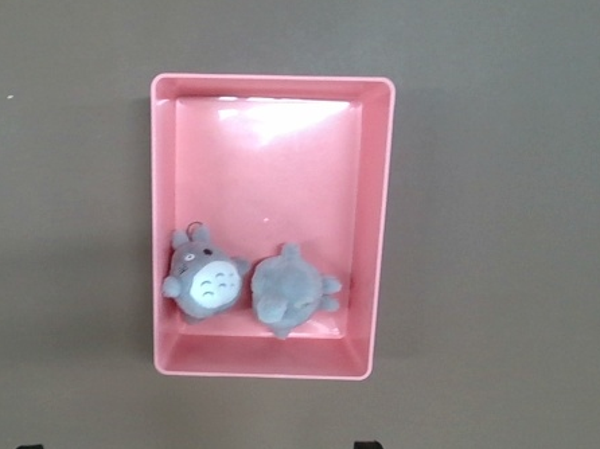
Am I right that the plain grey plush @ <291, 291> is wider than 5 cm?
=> Yes.
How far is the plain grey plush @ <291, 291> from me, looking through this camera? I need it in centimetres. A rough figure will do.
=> 59 cm, roughly.
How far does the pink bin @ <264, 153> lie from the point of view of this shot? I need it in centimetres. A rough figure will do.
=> 63 cm or so.
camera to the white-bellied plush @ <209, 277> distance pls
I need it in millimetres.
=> Somewhere near 589 mm.
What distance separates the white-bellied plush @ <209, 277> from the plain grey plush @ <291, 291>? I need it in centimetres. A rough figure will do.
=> About 9 cm, straight-line.
